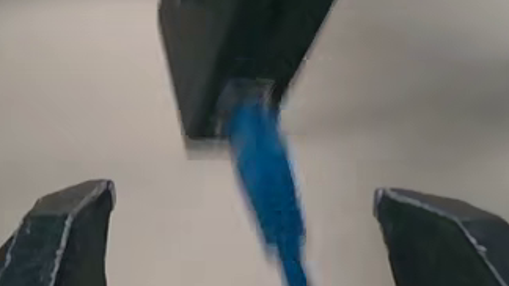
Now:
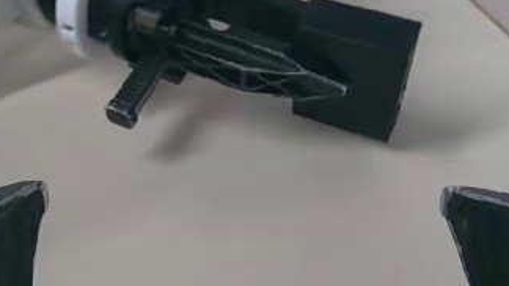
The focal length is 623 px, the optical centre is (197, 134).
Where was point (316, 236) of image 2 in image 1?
hidden
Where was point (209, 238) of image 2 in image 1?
hidden
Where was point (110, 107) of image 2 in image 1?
moved
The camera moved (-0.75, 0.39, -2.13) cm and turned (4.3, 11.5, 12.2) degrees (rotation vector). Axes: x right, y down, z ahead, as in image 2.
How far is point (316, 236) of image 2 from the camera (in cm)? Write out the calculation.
Same point in image 1: hidden, so can't triangulate
Depth ≈ 23.5 cm
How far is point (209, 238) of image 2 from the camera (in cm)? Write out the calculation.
Same point in image 1: hidden, so can't triangulate
Depth ≈ 24.0 cm
